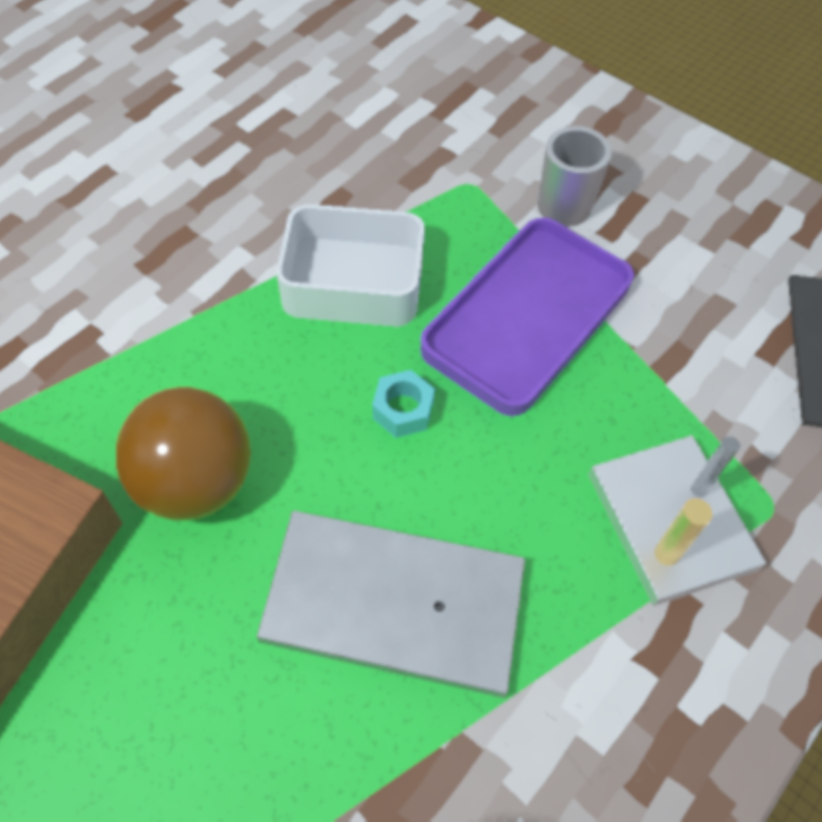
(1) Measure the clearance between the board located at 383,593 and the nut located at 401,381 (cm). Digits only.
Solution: 4.8
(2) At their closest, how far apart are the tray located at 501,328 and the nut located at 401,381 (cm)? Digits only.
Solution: 1.5
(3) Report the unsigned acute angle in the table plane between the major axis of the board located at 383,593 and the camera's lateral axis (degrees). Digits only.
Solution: 11
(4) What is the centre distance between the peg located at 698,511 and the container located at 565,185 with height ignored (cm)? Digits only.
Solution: 20.1
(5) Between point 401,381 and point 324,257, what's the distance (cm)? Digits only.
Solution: 9.1
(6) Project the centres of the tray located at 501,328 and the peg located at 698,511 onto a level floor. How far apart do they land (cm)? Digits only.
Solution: 13.5
